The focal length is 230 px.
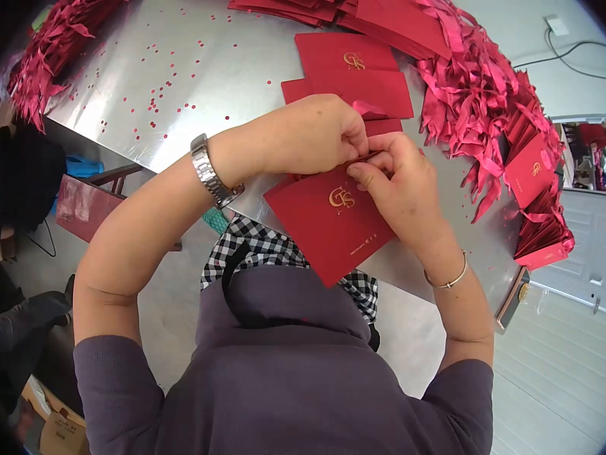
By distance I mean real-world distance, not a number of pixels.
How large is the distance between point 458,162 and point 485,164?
64mm

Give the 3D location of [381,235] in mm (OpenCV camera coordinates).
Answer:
(101, 10, 286)

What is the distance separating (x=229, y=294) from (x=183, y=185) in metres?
0.225

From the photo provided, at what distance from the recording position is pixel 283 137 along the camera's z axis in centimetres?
14.8

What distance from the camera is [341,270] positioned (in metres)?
0.280

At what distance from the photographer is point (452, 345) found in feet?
0.809

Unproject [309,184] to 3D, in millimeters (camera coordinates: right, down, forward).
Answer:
(7, -45, 238)

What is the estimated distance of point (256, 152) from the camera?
0.486 ft

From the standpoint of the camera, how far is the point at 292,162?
161mm

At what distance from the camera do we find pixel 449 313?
24.2 centimetres

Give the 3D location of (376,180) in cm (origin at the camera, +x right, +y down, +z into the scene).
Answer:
(6.9, -4.5, 21.0)

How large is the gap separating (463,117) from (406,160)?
0.637ft

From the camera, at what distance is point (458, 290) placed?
213mm

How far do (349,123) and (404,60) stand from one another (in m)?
0.231

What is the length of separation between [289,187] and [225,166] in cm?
9.3

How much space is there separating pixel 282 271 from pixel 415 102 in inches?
13.37

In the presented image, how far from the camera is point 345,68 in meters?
0.245

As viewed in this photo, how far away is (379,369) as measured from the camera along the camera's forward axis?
7.71 inches
